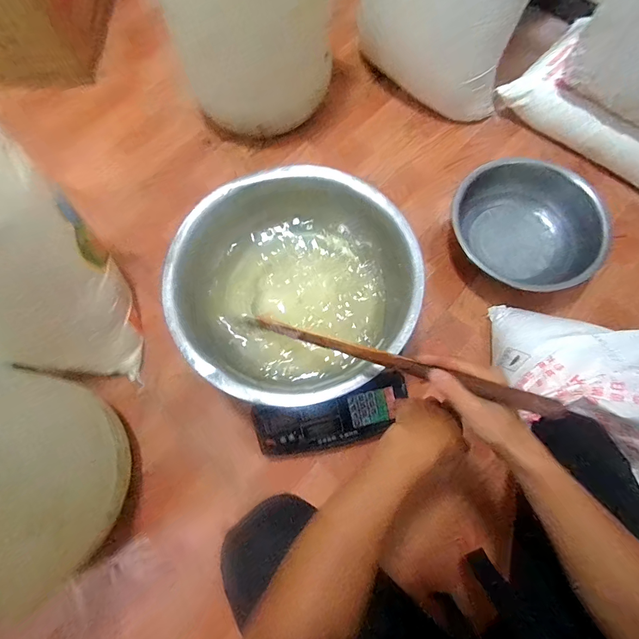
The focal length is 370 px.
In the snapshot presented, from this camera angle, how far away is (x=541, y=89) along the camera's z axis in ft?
3.233

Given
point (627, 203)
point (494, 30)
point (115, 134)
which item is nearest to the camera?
point (494, 30)

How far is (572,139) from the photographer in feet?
3.323

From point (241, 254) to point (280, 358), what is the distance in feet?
0.834

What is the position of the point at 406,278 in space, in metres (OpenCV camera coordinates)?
(0.167, -0.078, 0.708)

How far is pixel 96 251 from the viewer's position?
765 millimetres

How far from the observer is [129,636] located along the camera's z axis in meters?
0.701

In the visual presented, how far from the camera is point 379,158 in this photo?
102.3cm

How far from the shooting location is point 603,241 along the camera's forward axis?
85.5cm

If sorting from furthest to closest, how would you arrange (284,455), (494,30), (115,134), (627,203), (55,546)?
(115,134), (627,203), (494,30), (284,455), (55,546)

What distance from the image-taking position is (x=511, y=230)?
92.7 cm

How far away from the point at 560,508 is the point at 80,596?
86.7cm

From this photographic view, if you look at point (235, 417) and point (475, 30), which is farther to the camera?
point (475, 30)

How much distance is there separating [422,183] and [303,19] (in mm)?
476

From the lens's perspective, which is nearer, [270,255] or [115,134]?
[270,255]

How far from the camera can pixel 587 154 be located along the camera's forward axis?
101.9 cm

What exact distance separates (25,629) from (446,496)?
33.25 inches

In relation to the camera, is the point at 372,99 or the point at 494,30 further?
the point at 372,99

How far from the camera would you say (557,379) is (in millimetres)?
680

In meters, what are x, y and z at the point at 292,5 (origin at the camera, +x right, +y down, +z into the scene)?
(-0.058, -0.680, 0.798)

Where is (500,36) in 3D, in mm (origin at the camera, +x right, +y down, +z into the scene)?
(447, -699, 908)

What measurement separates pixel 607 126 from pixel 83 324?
1.330 meters

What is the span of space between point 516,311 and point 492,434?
19.17 inches
